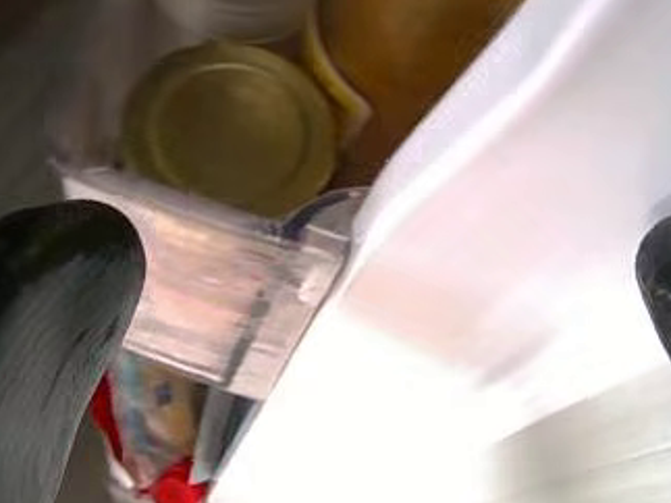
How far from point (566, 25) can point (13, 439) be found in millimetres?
63

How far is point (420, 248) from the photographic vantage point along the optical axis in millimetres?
126

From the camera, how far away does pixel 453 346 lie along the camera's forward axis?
153 mm

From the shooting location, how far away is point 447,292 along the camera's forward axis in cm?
13.6

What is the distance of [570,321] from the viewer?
4.96 inches

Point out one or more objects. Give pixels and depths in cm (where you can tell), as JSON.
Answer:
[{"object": "open white fridge door", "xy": [636, 142], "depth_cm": 9.0}, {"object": "gold lid", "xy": [229, 121]}]

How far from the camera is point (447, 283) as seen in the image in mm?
133

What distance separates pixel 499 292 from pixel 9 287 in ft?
0.259

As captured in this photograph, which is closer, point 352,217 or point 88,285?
point 88,285

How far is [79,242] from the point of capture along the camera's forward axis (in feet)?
0.280

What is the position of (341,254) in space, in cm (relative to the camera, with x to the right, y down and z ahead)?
(0.1, 0.0, 14.3)

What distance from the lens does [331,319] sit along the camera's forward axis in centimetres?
16.0

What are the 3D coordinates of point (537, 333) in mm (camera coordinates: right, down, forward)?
(32, 13, 135)

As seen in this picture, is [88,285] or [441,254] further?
[441,254]

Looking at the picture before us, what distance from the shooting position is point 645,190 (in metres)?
0.095

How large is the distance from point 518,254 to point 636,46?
4.3 cm

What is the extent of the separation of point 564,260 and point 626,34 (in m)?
0.041
